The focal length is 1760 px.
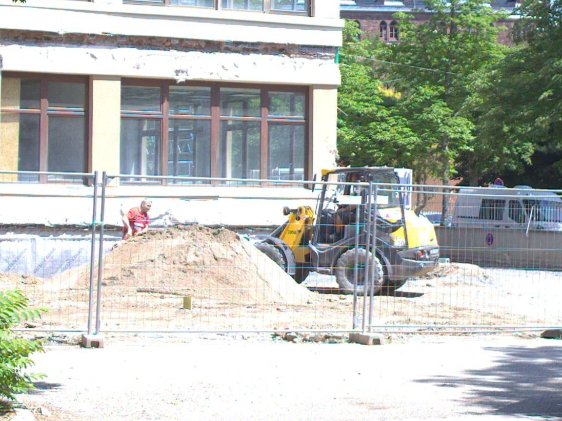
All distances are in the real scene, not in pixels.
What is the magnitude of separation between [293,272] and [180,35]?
11531mm

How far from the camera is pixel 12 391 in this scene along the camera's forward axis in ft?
40.7

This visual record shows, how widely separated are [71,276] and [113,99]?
9029 millimetres

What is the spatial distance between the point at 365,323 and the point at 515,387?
30.8 ft

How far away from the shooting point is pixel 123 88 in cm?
4099

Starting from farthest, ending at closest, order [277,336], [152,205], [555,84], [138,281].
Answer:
[555,84], [152,205], [138,281], [277,336]

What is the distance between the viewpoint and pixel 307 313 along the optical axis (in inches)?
1054

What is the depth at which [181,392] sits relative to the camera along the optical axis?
601 inches

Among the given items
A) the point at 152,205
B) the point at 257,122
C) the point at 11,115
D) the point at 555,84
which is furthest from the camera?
the point at 555,84

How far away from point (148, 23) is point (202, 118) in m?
2.63

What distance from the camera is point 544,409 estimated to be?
14.3 meters

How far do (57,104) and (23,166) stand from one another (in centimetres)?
161

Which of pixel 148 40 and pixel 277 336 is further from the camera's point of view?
pixel 148 40

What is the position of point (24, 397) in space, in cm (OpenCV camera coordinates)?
(-181, 131, 1241)

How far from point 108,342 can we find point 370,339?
3.51 metres

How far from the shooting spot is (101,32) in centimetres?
4068

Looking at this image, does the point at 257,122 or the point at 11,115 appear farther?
the point at 257,122

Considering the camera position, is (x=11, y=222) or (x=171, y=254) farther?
(x=11, y=222)

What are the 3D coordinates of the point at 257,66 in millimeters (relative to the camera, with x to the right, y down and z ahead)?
(-582, -3457, 42498)

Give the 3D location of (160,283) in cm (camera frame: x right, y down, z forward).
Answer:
(-214, 128, 3119)

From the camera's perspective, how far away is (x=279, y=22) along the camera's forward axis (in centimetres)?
4273

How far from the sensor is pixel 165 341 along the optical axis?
21.2 m

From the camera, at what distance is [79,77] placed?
1602 inches
